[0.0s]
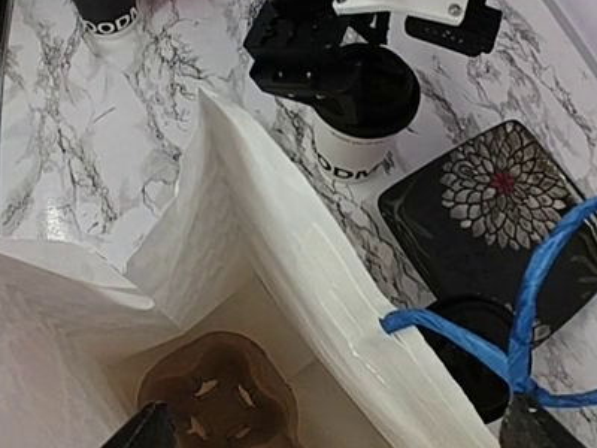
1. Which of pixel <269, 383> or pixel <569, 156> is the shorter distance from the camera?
That's pixel <269, 383>.
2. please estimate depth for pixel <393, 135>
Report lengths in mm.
Roughly 386 mm from the viewpoint.
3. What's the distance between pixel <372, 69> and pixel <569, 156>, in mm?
Around 276 mm, point to point.
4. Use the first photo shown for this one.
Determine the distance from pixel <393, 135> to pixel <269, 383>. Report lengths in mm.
Straight line: 208 mm.
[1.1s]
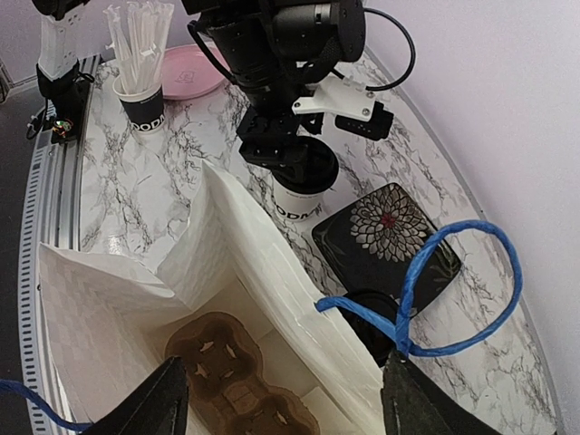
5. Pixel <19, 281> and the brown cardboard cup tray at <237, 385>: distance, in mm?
Straight line: 390 mm.
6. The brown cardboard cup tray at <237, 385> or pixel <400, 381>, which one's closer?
The closer one is pixel <400, 381>.
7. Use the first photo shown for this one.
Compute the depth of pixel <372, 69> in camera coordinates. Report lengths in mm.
Maybe 384 mm.
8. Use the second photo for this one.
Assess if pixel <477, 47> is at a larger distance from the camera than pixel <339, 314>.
yes
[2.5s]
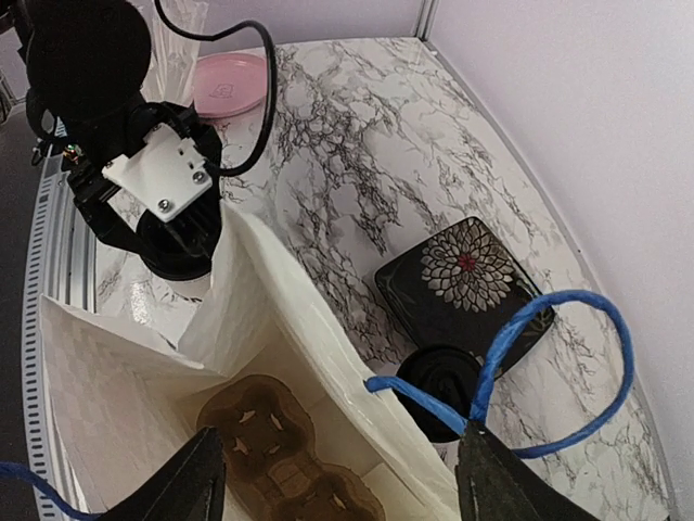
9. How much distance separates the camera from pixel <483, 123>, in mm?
Close to 655 mm.
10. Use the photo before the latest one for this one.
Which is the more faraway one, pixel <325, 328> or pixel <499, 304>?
Pixel <499, 304> is the farther one.
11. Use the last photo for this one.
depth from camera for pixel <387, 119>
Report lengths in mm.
Approximately 622 mm.
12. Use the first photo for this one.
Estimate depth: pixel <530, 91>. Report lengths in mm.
I'd say 541 mm.
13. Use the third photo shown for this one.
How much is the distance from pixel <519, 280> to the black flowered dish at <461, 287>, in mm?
It's about 87 mm.
